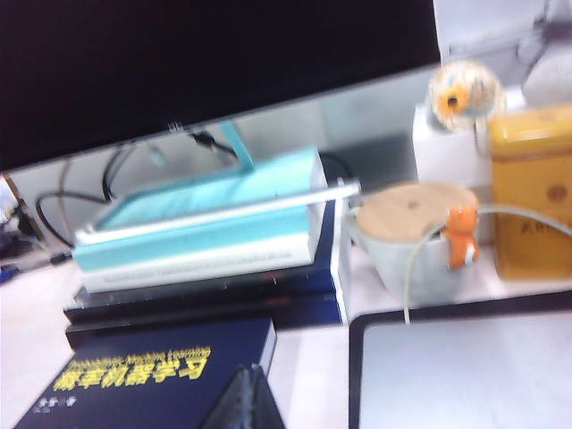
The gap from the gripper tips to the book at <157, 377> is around 28.0 cm.
